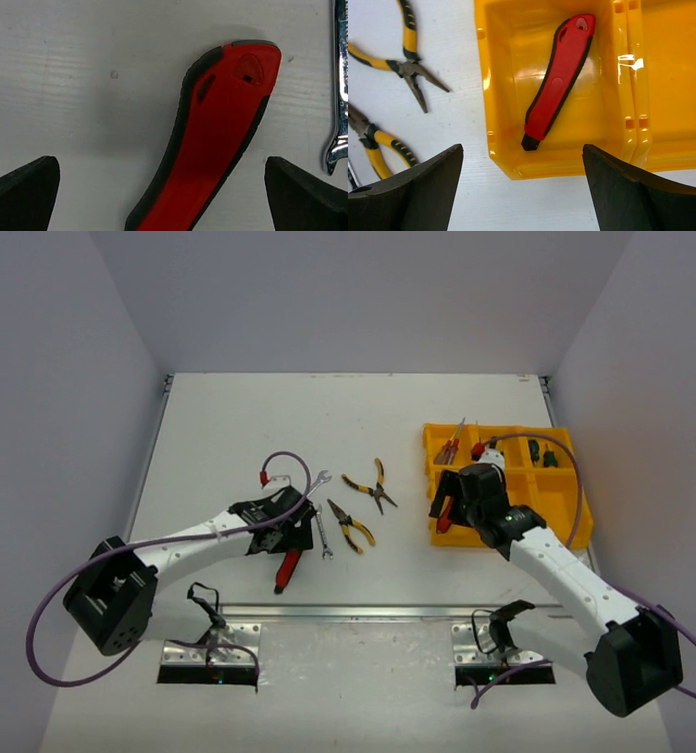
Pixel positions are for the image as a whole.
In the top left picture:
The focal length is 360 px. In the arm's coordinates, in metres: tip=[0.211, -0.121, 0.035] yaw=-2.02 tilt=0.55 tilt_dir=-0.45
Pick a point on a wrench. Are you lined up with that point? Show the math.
Wrench: pixel (347, 38)
Spot straight below the gripper: (163, 132)
Error right in the image ≈ 0.088 m
Error up in the image ≈ 0.048 m
Image right, in the arm's axes = (cos(yaw), sin(yaw)) = (cos(-2.02), sin(-2.02)) = (-0.434, -0.901)
Image up, in the arm's axes = (-sin(yaw), cos(yaw)) = (0.901, -0.434)
Move = error right * image right + error up * image up = 0.088 * (-0.434, -0.901) + 0.048 * (0.901, -0.434) = (0.005, -0.100) m
Goal = tip + move = (0.211, -0.121) + (0.005, -0.100) = (0.216, -0.221) m
Distance to move = sqrt(0.005^2 + (-0.100)^2) = 0.100 m
Lined up (within 0.02 m)? 0.100 >= 0.02, so no
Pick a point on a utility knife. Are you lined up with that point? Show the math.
Utility knife: pixel (211, 141)
Spot straight below the gripper: (163, 132)
Error right in the image ≈ 0.023 m
Error up in the image ≈ 0.002 m
Image right, in the arm's axes = (cos(yaw), sin(yaw)) = (cos(-2.02), sin(-2.02)) = (-0.434, -0.901)
Image up, in the arm's axes = (-sin(yaw), cos(yaw)) = (0.901, -0.434)
Move = error right * image right + error up * image up = 0.023 * (-0.434, -0.901) + 0.002 * (0.901, -0.434) = (-0.008, -0.022) m
Goal = tip + move = (0.211, -0.121) + (-0.008, -0.022) = (0.203, -0.143) m
Distance to move = sqrt((-0.008)^2 + (-0.022)^2) = 0.023 m
Lined up (within 0.02 m)? 0.023 >= 0.02, so no
